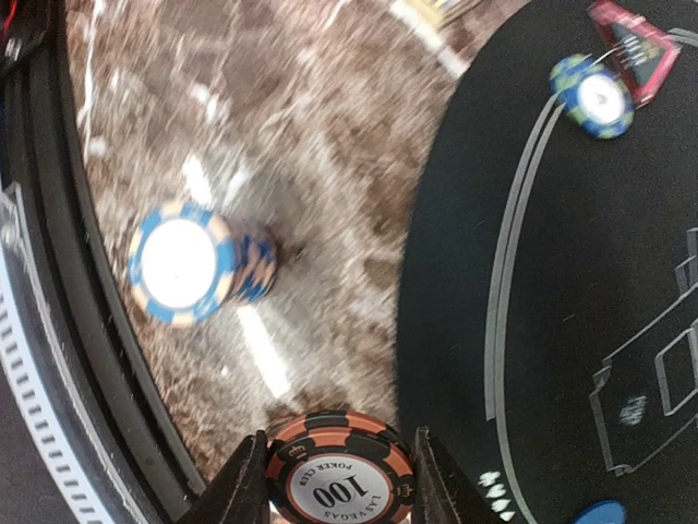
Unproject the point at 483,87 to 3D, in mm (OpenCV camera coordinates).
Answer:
(71, -86, 160)

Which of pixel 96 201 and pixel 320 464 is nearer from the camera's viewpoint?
pixel 320 464

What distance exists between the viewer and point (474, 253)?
0.161 meters

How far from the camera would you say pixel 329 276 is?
0.167m

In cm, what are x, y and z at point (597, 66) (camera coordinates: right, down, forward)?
(13.8, -10.5, 14.7)

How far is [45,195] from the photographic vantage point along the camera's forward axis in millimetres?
176

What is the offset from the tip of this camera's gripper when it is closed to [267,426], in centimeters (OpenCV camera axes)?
(-3.5, 2.7, 7.4)

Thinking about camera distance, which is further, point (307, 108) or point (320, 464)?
point (307, 108)

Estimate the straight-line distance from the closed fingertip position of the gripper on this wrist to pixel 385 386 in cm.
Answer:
7.5

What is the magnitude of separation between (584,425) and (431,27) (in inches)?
8.81

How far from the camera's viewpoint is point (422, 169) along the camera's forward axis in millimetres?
163

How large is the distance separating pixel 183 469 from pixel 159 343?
73 mm

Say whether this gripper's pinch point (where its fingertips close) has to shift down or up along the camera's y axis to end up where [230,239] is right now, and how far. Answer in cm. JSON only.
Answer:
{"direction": "up", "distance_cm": 5.9}

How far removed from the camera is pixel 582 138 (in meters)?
0.157

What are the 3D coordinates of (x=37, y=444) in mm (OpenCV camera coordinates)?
(-205, 124, 175)

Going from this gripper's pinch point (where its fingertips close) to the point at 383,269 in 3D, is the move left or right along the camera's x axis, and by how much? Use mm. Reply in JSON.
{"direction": "right", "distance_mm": 19}

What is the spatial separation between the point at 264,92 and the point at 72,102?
13.0cm

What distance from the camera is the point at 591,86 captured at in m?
0.145

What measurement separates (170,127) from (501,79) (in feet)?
0.558

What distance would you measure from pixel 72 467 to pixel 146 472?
0.063 metres

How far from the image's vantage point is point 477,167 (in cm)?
16.1

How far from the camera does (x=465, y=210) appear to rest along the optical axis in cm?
16.1

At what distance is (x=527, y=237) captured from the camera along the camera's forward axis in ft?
0.522

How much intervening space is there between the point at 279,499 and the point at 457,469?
1.87 inches
